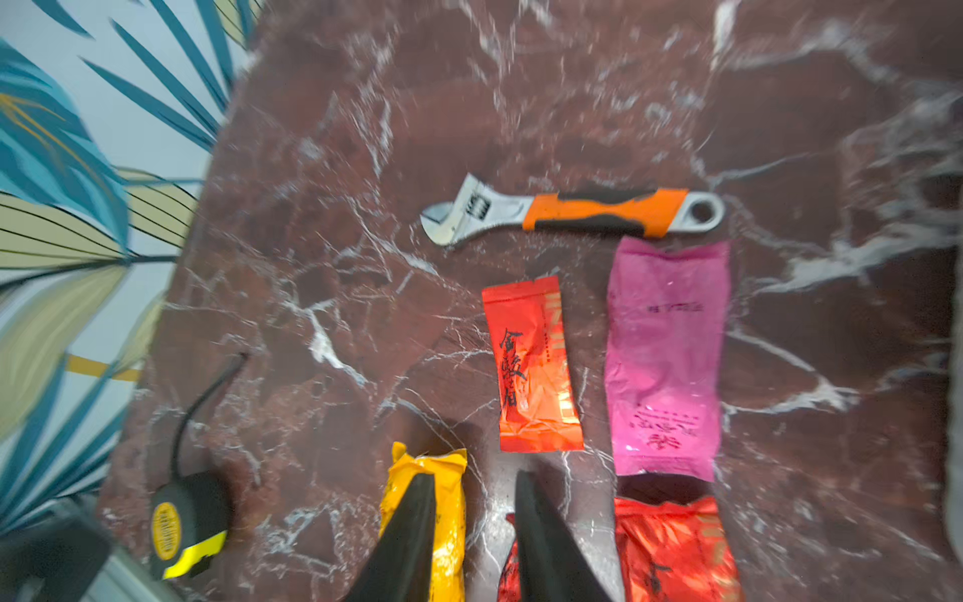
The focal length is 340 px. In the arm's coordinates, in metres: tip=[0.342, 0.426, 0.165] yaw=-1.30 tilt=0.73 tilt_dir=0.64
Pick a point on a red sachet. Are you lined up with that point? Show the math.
Red sachet: at (539, 425)
Going straight down, the gripper lands at: (539, 423)
Offset right in the picture ≈ 0.000 m
Offset up in the picture ≈ 0.000 m
Picture right, in the arm's axes = (cos(yaw), sin(yaw)) = (cos(-1.30), sin(-1.30)) = (0.267, -0.964)
Picture up, in the arm's axes = (-sin(yaw), cos(yaw)) = (0.964, 0.267)
Move = offset right * picture right + offset up * picture up = 0.000 * (0.267, -0.964) + 0.000 * (0.964, 0.267) = (0.000, 0.000) m
Target = tip + move = (0.342, 0.426) + (0.000, 0.000) = (0.342, 0.426) m
Distance to move = sqrt(0.000^2 + 0.000^2) = 0.000 m
Lined up (within 0.02 m)? 0.000 < 0.02, so yes
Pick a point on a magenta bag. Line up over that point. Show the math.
Magenta bag: at (667, 291)
Going straight down, the gripper lands at: (539, 423)
Offset right in the picture ≈ 0.075 m
Offset up in the picture ≈ 0.071 m
Picture right, in the arm's axes = (cos(yaw), sin(yaw)) = (cos(-1.30), sin(-1.30)) = (0.267, -0.964)
Picture up, in the arm's axes = (-sin(yaw), cos(yaw)) = (0.964, 0.267)
Move = offset right * picture right + offset up * picture up = 0.075 * (0.267, -0.964) + 0.071 * (0.964, 0.267) = (0.088, -0.053) m
Target = tip + move = (0.342, 0.426) + (0.088, -0.053) = (0.430, 0.373) m
Distance to move = sqrt(0.088^2 + (-0.053)^2) = 0.103 m
Lined up to begin with (within 0.02 m)? 0.103 >= 0.02, so no
